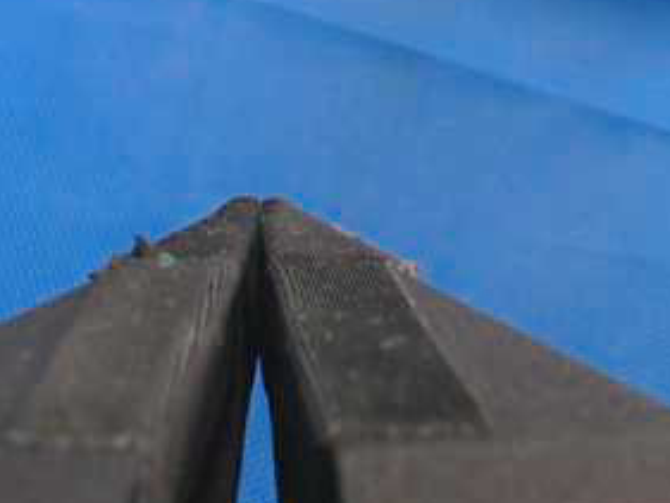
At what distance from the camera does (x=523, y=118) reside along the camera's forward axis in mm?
295

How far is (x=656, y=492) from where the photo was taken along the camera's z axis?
75mm

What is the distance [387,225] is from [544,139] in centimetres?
3.9

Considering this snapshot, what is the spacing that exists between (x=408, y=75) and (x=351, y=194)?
0.033 m

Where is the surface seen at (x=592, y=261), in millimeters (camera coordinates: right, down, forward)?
(46, 2, 277)

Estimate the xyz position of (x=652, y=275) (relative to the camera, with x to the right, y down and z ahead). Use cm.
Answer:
(5.7, 0.4, 27.6)

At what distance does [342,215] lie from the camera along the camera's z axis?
27.6cm

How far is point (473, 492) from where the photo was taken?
0.075m

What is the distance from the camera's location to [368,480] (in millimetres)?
76

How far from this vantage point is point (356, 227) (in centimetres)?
27.5

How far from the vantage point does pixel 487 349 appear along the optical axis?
9.9cm

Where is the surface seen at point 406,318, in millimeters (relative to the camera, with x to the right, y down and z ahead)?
(5, 5, 107)

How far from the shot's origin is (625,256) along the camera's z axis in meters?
0.278

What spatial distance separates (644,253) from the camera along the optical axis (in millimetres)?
279

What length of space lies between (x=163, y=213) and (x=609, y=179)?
0.084m

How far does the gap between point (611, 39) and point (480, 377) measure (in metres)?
0.230
